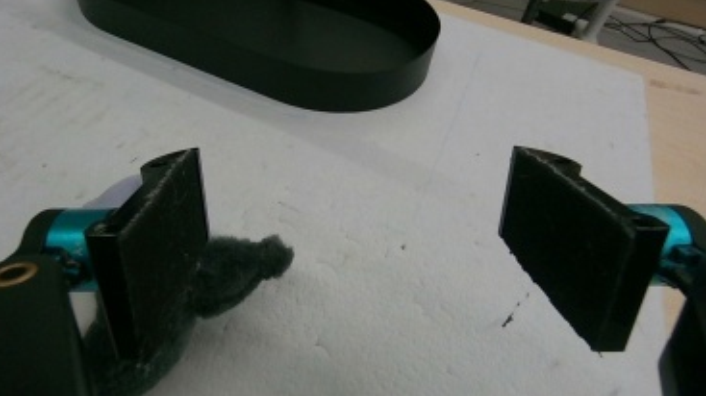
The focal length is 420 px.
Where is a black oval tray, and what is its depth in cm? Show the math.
Position in the image: (316, 35)
Edges: (127, 38), (435, 38)
Span in the image = 435 - 127 = 308 px
Physical span ~ 22.0 cm
Depth = focal length * physical span / span in the image = 420 * 22.0 / 308 = 30.0 cm
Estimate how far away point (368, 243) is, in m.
0.202
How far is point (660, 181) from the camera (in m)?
0.269
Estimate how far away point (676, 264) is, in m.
0.076
